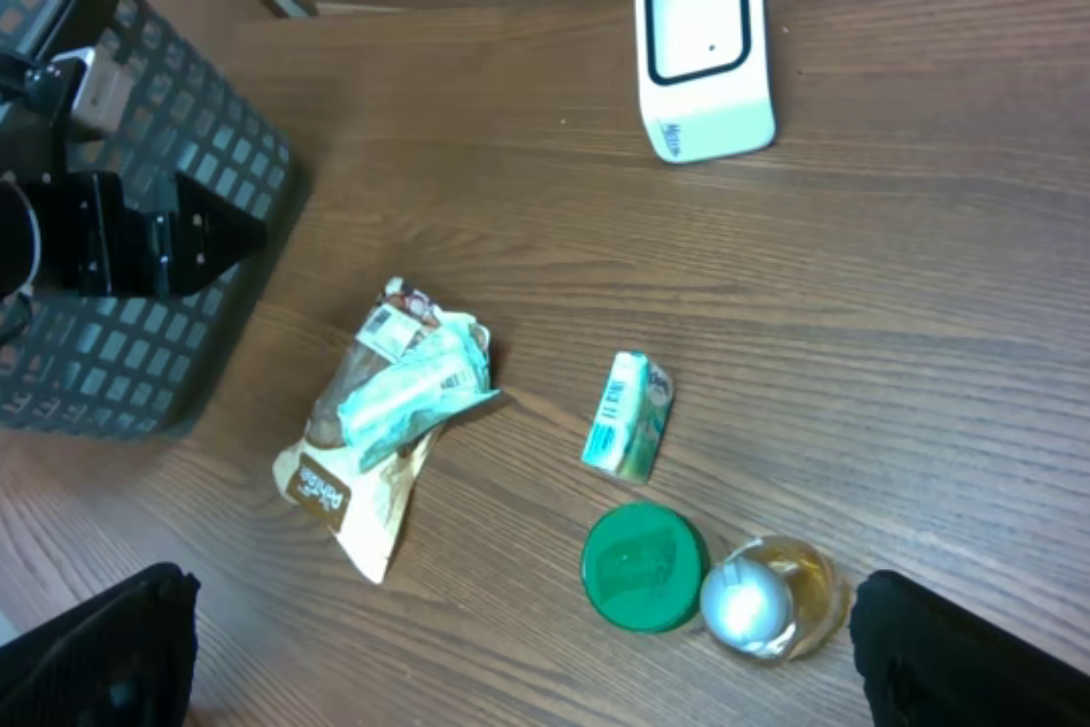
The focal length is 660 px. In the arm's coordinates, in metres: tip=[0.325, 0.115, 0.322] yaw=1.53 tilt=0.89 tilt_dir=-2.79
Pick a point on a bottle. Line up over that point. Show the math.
Bottle: at (774, 594)
Spot straight below the gripper: (740, 610)
Offset right in the picture ≈ 0.012 m
Offset up in the picture ≈ 0.005 m
Picture right, in the arm's axes = (cos(yaw), sin(yaw)) = (cos(1.53), sin(1.53)) = (0.041, 0.999)
Picture up, in the arm's axes = (-sin(yaw), cos(yaw)) = (-0.999, 0.041)
Move = offset right · picture right + offset up · picture up = 0.012 · (0.041, 0.999) + 0.005 · (-0.999, 0.041) = (-0.005, 0.012) m
Goal = tip + move = (0.325, 0.115) + (-0.005, 0.012) = (0.320, 0.127) m
Distance to move = √((-0.005)² + 0.012²) = 0.013 m
Lined up to begin with (within 0.02 m)? 0.013 < 0.02, so yes
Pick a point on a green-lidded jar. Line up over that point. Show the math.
Green-lidded jar: at (642, 566)
Spot straight below the gripper: (740, 610)
Offset right in the picture ≈ -0.061 m
Offset up in the picture ≈ 0.023 m
Picture right, in the arm's axes = (cos(yaw), sin(yaw)) = (cos(1.53), sin(1.53)) = (0.041, 0.999)
Picture up, in the arm's axes = (-sin(yaw), cos(yaw)) = (-0.999, 0.041)
Move = offset right · picture right + offset up · picture up = -0.061 · (0.041, 0.999) + 0.023 · (-0.999, 0.041) = (-0.025, -0.060) m
Goal = tip + move = (0.325, 0.115) + (-0.025, -0.060) = (0.300, 0.055) m
Distance to move = √((-0.025)² + (-0.060)²) = 0.065 m
Lined up to begin with (within 0.02 m)? 0.065 ≥ 0.02, so no
